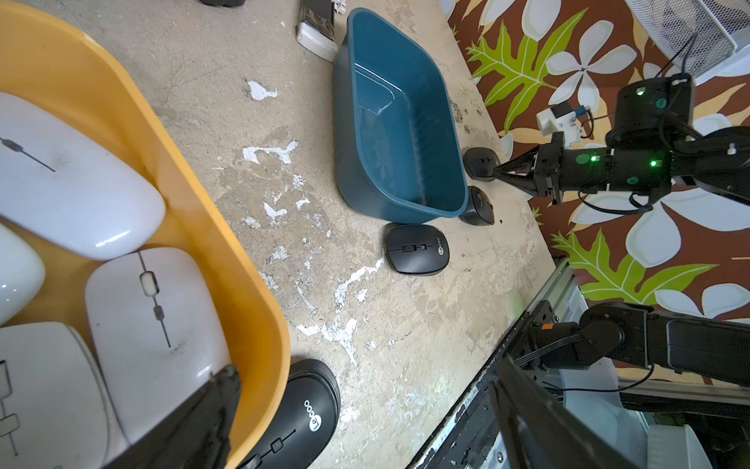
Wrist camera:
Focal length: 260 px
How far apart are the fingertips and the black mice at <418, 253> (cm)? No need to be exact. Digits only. 22
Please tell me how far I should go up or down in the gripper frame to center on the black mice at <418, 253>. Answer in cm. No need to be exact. down: 7
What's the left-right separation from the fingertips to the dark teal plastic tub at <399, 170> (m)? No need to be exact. right: 0.04
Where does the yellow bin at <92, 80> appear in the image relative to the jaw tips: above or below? above
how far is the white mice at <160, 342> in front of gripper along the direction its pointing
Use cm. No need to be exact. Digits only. 5
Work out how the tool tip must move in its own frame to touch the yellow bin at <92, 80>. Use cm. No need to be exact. left: 17, up: 9 and forward: 12
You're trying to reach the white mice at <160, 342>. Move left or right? left
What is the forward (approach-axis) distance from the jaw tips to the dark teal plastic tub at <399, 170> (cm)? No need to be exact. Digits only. 30
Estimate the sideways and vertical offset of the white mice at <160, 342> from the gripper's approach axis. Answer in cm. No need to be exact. left: 12 and down: 3
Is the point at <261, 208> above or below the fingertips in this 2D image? above
